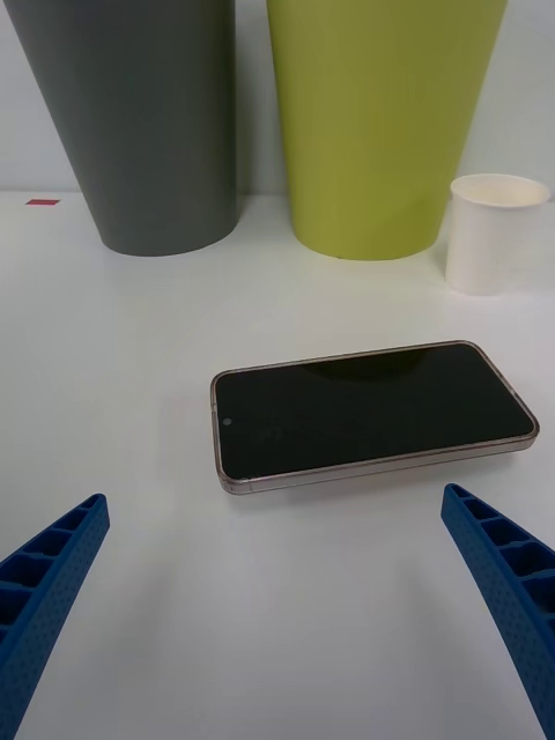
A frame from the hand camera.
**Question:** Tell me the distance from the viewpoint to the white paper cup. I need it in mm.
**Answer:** 338 millimeters

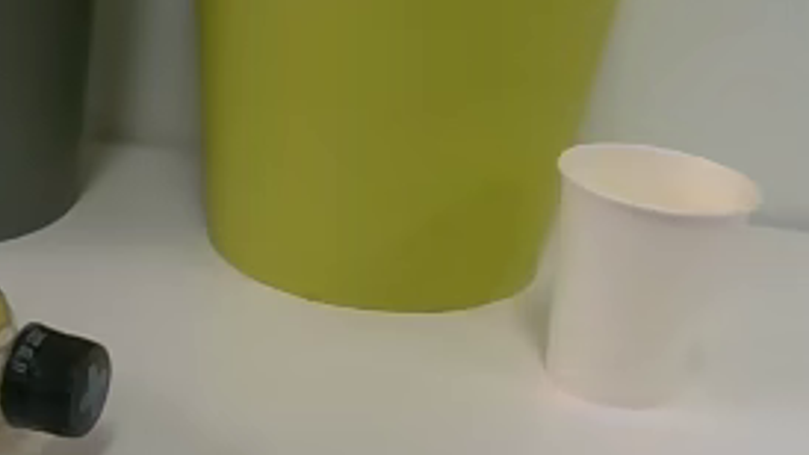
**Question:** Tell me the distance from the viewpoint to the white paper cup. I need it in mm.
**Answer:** 395 millimeters

